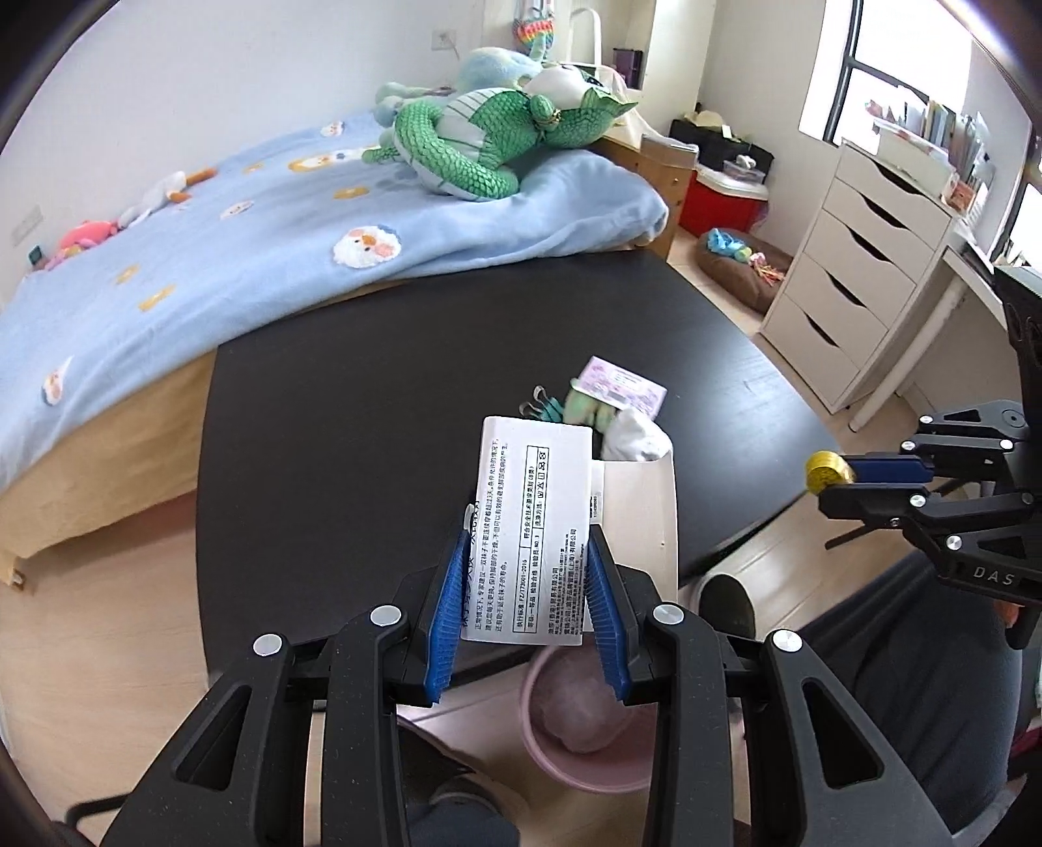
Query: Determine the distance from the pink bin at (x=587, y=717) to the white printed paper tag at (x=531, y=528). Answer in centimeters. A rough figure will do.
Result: about 51 cm
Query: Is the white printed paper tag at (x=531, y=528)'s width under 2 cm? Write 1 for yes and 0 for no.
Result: 0
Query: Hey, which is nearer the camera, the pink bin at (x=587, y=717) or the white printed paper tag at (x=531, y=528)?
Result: the white printed paper tag
